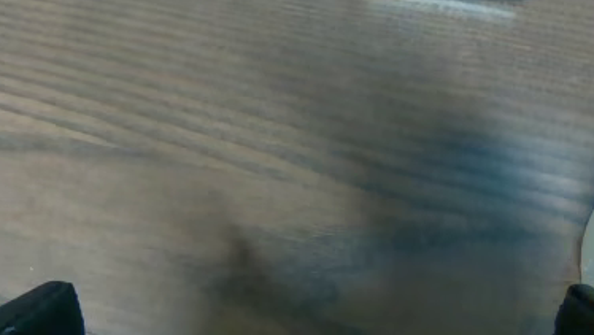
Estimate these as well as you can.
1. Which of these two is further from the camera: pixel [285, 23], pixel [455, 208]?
pixel [285, 23]
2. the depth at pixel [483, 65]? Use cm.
20.4
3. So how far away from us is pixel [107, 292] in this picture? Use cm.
18.1
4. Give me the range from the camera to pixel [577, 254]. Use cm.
17.2
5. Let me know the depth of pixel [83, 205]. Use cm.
19.4
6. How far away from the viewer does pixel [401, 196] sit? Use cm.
18.5
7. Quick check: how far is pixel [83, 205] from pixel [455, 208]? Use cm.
13.5
